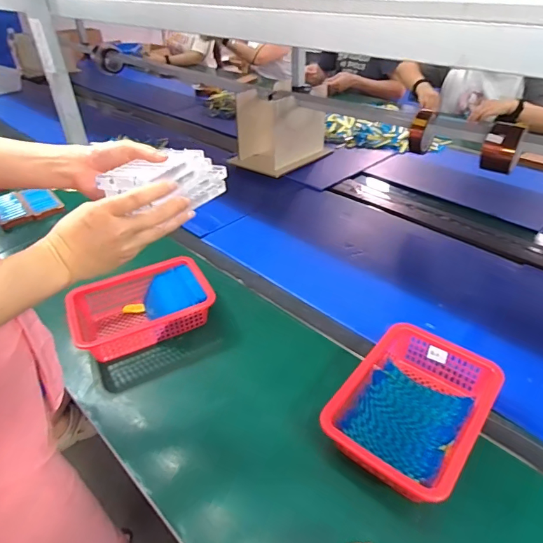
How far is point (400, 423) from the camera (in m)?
0.506
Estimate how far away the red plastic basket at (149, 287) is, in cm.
70.1
